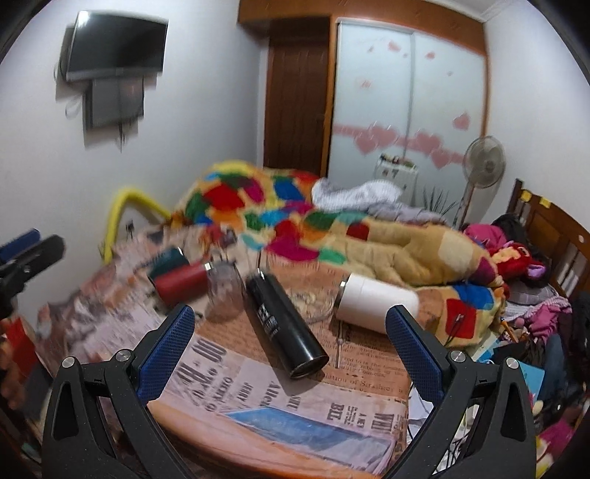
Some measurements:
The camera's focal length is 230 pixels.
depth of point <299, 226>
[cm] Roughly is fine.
85
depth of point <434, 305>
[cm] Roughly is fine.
49
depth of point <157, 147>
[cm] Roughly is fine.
135
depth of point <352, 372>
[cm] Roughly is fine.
31
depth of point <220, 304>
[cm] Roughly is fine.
38
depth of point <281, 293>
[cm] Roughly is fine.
37
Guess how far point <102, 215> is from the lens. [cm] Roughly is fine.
105
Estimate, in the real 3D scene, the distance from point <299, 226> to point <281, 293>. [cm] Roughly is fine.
50
